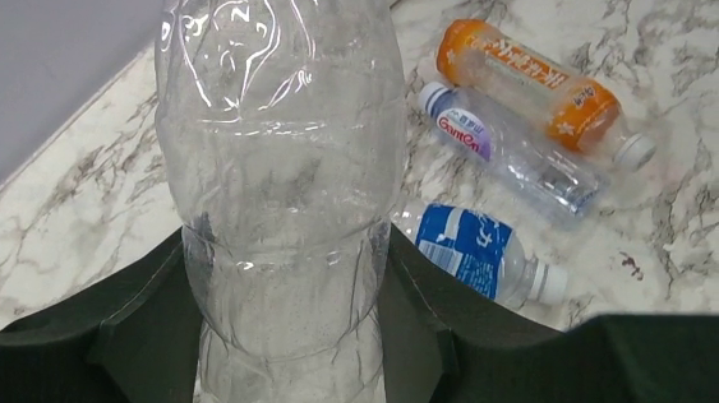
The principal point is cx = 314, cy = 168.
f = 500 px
Q1. Locate the bottle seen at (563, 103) in 3D relative to the camera. Output x, y, z in cm, where the axes are x right, y down, z forward.
A1. [21.3, -5.5, 42.6]

Q2. Along the camera axes (x right, y down, z forward), how far is the blue label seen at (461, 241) from the camera in each direction? Give signed values in cm.
A2. [11.2, 5.6, 38.1]

